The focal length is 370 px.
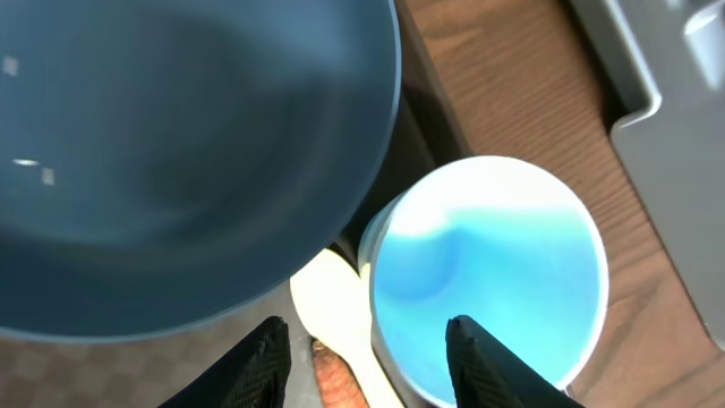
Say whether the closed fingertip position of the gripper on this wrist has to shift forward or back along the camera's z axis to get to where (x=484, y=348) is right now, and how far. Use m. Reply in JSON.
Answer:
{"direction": "back", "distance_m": 0.022}

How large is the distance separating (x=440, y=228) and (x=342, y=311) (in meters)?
0.062

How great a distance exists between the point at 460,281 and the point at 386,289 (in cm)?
3.6

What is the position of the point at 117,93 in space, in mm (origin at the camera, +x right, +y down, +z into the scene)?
(-112, -50, 165)

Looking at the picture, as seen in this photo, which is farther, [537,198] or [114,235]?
[114,235]

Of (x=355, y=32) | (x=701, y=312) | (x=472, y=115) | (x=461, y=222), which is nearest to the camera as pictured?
(x=355, y=32)

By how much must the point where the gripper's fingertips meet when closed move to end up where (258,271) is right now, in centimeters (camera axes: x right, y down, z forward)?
(-3.8, -0.9, 4.1)

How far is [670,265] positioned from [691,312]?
0.109 feet

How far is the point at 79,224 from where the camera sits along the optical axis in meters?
0.161

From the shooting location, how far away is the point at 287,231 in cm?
15.0

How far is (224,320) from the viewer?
17.2 centimetres

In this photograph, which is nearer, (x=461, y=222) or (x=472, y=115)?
(x=461, y=222)

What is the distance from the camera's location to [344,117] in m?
0.158

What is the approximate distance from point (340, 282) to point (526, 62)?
0.523ft

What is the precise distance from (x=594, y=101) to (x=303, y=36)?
170 mm

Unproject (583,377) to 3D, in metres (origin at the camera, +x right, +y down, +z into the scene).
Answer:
(0.127, 0.100, 0.211)

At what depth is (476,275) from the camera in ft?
0.565

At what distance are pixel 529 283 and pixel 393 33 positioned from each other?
0.110 metres

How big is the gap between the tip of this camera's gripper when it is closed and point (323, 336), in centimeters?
8.3

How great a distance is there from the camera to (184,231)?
166 mm

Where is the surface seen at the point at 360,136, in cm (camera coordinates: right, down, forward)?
(-0.2, -2.8, 15.0)

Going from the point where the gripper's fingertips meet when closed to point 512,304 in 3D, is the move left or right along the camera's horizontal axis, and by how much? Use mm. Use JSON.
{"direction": "right", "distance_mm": 61}

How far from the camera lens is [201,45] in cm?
17.1

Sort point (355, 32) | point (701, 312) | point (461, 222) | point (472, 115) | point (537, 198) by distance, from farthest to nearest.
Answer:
point (701, 312), point (472, 115), point (461, 222), point (355, 32), point (537, 198)

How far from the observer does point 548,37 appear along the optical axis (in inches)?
8.27

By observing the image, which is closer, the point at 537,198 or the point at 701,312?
the point at 537,198

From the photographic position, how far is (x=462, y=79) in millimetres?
200
